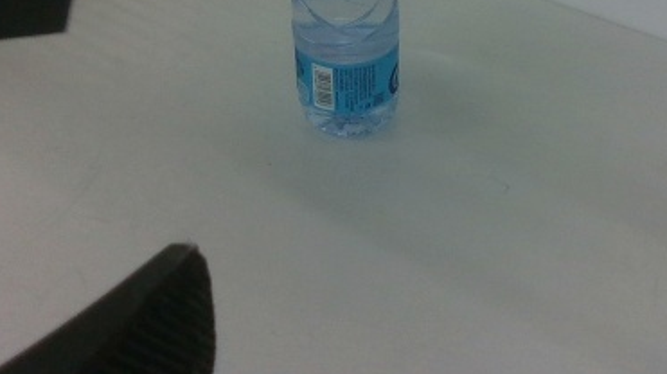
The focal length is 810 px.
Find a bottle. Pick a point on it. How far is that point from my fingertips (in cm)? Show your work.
Where the fingertips would meet: pixel (460, 296), depth ≈ 11.9 cm
Bottle: pixel (346, 6), depth ≈ 45.7 cm
Ahead = object depth − fingertip depth = 45.7 − 11.9 = 33.8 cm
Right of the fingertips ≈ -4.5 cm
Down from the fingertips ≈ -7.3 cm
Straight-line distance = √(ahead² + right² + down²) = √(33.8² + (-4.5)² + (-7.3)²) = 34.9 cm
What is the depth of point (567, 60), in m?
0.607
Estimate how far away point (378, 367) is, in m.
0.393
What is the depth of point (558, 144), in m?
0.531
